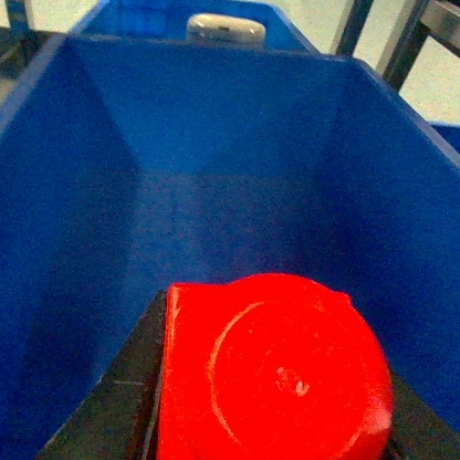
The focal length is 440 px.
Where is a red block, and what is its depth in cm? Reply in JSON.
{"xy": [273, 372], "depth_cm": 6.3}
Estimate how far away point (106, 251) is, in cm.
46.2
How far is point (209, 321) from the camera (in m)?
0.071
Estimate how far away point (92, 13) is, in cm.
65.7
